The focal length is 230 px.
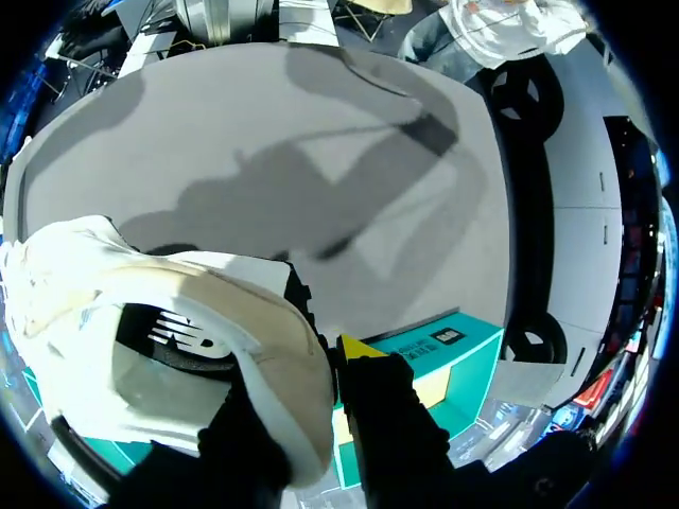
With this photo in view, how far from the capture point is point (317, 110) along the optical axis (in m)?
0.33

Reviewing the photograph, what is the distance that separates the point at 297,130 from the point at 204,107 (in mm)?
172

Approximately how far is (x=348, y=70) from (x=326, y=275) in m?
0.40

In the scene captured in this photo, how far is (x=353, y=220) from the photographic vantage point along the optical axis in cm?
36.7

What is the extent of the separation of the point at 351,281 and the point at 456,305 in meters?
0.29

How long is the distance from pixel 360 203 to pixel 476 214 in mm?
325

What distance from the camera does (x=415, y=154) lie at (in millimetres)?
396

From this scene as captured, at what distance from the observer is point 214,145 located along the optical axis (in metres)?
0.29

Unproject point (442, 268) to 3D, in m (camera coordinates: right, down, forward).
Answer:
(0.235, 0.032, 0.438)

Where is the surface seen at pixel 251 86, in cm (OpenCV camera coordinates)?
(-14.0, -29.0, 29.0)

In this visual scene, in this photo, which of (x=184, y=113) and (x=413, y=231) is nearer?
(x=184, y=113)

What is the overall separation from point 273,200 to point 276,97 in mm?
189

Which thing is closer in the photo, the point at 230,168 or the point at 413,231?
the point at 230,168

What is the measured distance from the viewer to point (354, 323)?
383mm

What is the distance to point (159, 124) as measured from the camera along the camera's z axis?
0.25 metres

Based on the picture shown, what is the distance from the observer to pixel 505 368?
48.7 centimetres

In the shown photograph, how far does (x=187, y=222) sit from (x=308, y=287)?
0.22 meters

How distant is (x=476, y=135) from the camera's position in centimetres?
45.8

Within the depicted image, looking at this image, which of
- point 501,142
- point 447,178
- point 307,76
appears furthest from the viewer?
point 501,142

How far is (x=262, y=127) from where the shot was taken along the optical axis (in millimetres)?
307

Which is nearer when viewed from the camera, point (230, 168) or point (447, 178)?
point (230, 168)

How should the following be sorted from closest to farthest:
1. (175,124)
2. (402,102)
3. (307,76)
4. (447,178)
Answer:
(175,124) → (307,76) → (402,102) → (447,178)

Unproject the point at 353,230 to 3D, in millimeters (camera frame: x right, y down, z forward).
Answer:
(35, -38, 368)
